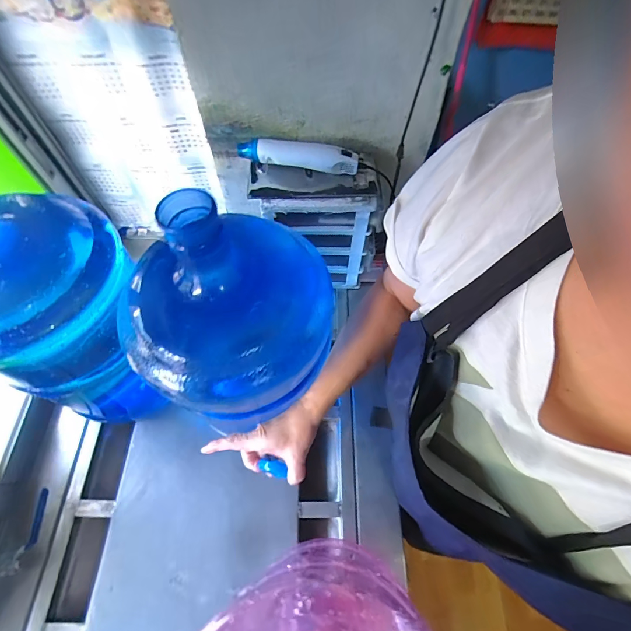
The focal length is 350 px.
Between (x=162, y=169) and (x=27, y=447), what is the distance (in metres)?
0.607

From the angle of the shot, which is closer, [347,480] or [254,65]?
[254,65]

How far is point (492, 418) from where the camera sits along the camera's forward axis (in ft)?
0.793

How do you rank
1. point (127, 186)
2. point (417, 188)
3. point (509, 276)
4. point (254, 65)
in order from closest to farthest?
point (509, 276) → point (417, 188) → point (254, 65) → point (127, 186)

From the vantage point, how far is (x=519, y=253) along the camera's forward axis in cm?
20.6

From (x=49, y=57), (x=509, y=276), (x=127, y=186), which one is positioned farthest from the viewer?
(x=127, y=186)

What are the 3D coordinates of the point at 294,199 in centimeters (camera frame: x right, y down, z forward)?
(-3.9, -20.9, 63.0)

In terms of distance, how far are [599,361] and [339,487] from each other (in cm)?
56.9

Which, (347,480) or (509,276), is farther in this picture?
(347,480)

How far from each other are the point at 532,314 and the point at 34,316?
1.572 ft

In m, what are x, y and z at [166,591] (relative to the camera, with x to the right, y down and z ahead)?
(-0.242, 0.447, 0.561)

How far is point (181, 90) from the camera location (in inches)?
24.26

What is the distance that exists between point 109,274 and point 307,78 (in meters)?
0.438

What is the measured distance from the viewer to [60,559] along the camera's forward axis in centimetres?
59.9

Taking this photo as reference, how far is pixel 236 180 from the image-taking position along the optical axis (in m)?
0.744

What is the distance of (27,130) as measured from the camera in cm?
64.2

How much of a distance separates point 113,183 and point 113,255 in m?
0.454

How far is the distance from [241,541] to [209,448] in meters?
0.239

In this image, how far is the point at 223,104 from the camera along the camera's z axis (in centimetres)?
59.7

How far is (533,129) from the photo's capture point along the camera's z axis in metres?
0.207

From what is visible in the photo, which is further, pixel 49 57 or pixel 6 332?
pixel 49 57

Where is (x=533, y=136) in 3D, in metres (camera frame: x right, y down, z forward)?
(0.129, -0.105, 0.206)

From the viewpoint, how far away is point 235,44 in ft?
1.564
